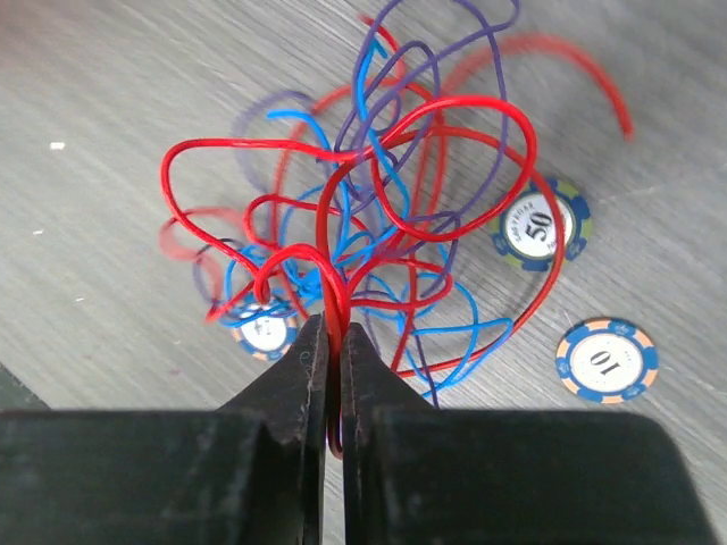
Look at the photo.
depth to pixel (117, 63) = 10 inches.
spatial distance pixel (700, 394) to pixel (242, 61) = 10 inches.
measured depth of pixel (700, 394) = 8 inches.
